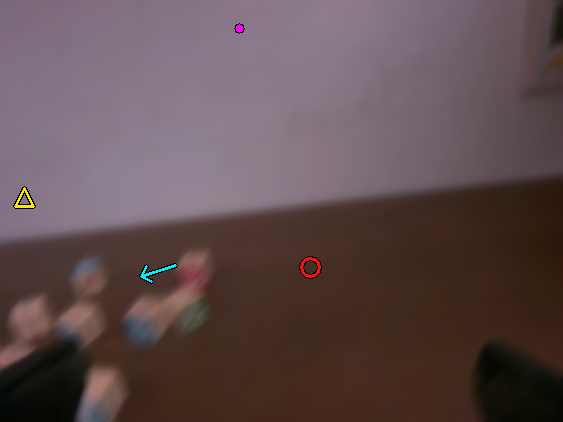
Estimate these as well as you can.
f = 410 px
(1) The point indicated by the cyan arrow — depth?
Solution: 20.7 inches
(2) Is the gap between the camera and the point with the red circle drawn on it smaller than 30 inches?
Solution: yes
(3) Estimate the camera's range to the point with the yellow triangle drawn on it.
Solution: 25.3 inches
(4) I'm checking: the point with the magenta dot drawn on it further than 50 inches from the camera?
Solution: no
